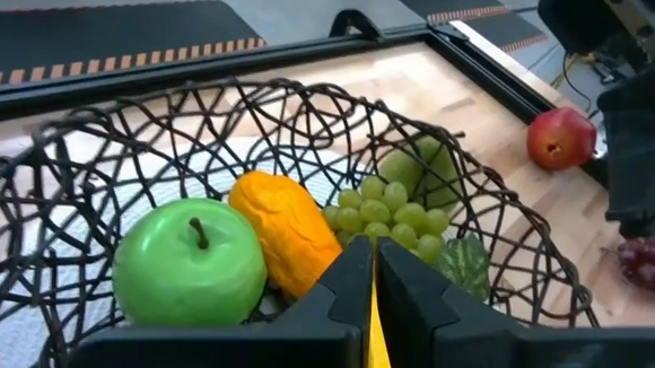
Determine whether the surface at 172,362 is positioned farther from the camera than the surface at 93,222.
A: Yes B: No
=> B
How much is the distance from the surface at 45,333 to the surface at 623,316?
A: 236 mm B: 479 mm
=> B
What is the distance between the camera and the surface at 408,287?
A: 34 mm B: 104 mm C: 49 mm D: 72 mm
=> D
what depth is the surface at 623,316 at
A: 347 mm B: 181 mm
=> A
the camera and the surface at 45,333 less than 500 mm apart?
A: No B: Yes
=> B
How much more remote from the camera is the surface at 444,181 than the surface at 459,300?
A: 118 mm B: 206 mm C: 67 mm D: 38 mm
=> B
